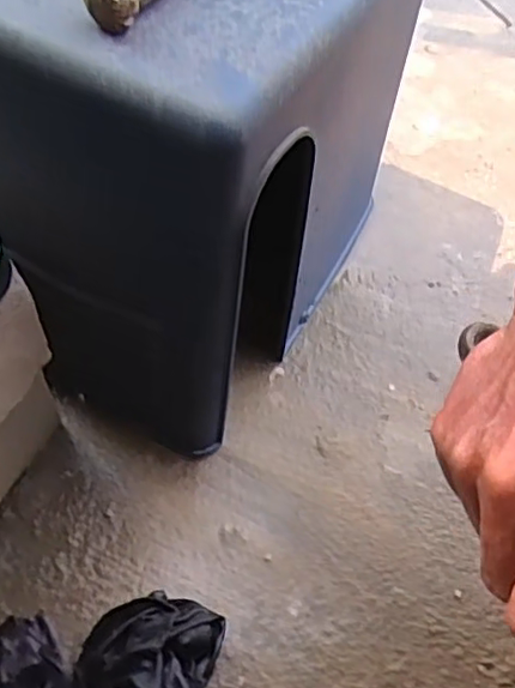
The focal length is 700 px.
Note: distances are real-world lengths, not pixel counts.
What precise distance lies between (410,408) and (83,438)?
24.1 centimetres

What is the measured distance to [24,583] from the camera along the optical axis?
443 millimetres

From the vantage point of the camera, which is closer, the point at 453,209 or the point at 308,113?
the point at 308,113

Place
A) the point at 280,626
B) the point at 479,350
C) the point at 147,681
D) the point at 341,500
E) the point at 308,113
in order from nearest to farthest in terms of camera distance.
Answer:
1. the point at 479,350
2. the point at 308,113
3. the point at 147,681
4. the point at 280,626
5. the point at 341,500

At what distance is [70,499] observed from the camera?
18.64 inches

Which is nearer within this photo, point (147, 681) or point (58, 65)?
point (58, 65)

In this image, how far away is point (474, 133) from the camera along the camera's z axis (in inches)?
27.53

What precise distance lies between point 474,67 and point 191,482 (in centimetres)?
56.0

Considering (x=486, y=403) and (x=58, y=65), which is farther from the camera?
(x=58, y=65)

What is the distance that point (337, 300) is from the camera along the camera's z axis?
1.911 feet

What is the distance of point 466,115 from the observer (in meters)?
0.715

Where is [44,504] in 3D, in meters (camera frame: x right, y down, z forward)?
(-0.141, 0.106, 0.470)

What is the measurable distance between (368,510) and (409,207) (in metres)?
0.291

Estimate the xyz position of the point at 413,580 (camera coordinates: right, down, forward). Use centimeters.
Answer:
(10.2, 15.3, 46.3)

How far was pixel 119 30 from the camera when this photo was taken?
293 millimetres

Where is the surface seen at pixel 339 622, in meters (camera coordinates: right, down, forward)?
(0.051, 0.173, 0.446)

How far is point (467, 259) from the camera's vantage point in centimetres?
61.4

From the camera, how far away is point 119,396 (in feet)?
1.553

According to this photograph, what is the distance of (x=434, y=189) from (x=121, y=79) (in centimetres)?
43.1

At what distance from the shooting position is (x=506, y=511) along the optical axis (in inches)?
9.26

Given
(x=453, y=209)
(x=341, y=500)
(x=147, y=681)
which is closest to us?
(x=147, y=681)

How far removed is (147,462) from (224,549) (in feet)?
0.265

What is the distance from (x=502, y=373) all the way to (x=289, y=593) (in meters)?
0.251
